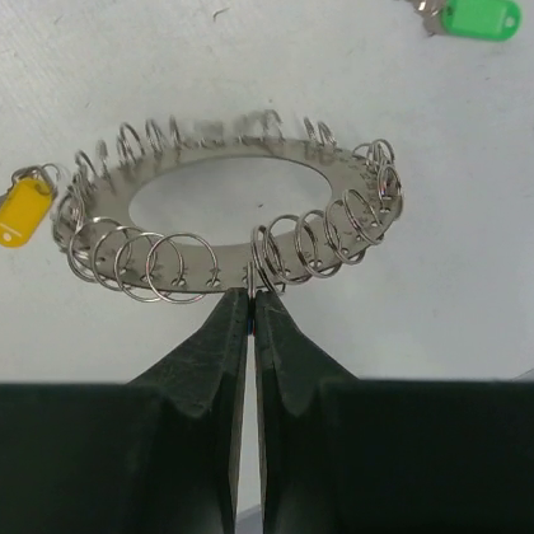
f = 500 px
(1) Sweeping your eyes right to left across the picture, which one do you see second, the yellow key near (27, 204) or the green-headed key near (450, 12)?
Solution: The yellow key.
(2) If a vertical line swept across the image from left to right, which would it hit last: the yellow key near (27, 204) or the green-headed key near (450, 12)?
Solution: The green-headed key.
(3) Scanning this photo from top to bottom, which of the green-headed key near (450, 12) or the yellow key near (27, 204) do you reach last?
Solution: The yellow key.
